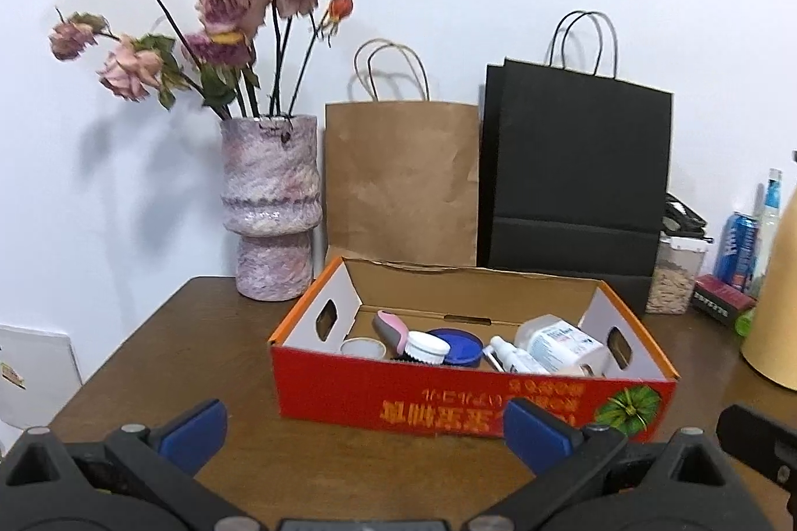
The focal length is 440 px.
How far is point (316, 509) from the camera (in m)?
0.256
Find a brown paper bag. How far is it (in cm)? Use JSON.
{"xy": [402, 162], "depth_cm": 52.9}
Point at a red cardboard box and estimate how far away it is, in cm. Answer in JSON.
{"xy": [324, 385], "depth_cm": 32.0}
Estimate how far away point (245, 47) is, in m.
0.376
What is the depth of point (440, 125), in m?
0.510
